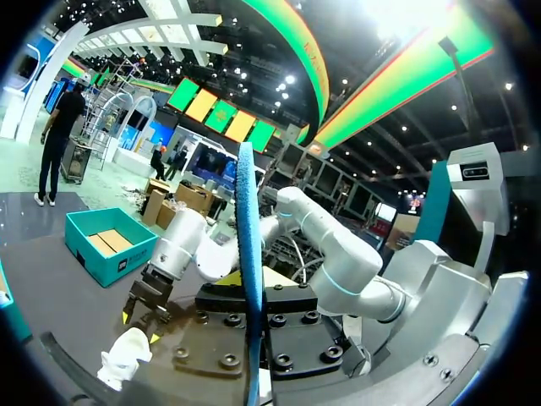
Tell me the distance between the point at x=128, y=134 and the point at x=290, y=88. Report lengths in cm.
573 cm
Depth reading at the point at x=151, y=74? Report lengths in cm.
572 cm
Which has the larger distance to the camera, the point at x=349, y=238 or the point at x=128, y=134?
The point at x=128, y=134
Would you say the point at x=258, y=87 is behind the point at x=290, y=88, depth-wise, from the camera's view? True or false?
True
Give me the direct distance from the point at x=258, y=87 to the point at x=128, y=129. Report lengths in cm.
495 cm
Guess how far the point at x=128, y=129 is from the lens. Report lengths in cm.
448 cm
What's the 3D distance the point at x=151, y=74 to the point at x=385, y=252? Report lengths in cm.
1264 cm
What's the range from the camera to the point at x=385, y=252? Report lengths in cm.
504 cm
